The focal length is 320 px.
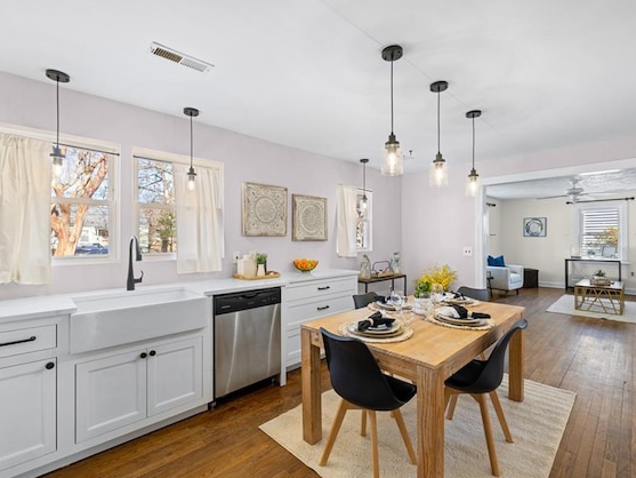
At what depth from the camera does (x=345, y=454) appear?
6.64 ft

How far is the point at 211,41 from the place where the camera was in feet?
5.98

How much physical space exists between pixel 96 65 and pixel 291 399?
2.85 metres

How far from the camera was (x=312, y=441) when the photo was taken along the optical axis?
2.12 m

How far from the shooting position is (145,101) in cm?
264

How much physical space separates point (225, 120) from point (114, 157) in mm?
991

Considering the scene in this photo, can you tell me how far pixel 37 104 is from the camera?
234 centimetres

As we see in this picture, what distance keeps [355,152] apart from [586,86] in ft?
7.80

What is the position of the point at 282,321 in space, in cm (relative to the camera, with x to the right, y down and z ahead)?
(-33, 78, 302)

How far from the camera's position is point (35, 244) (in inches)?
90.4

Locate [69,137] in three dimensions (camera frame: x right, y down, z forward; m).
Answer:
(-1.88, -0.76, 2.46)

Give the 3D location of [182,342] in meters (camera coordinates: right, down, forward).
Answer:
(-1.01, 0.77, 2.41)

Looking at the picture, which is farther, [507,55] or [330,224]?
[330,224]

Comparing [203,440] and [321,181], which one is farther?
[321,181]

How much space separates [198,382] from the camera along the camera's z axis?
2.50 m

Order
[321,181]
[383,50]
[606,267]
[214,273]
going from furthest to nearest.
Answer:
[606,267]
[321,181]
[214,273]
[383,50]

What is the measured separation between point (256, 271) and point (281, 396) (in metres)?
1.19

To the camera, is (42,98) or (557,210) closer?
(42,98)

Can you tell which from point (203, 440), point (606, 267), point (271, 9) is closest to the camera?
point (271, 9)

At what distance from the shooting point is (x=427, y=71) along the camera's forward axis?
2122 millimetres

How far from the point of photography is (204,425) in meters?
2.39

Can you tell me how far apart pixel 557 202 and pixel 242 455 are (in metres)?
9.26

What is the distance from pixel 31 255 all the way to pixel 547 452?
145 inches
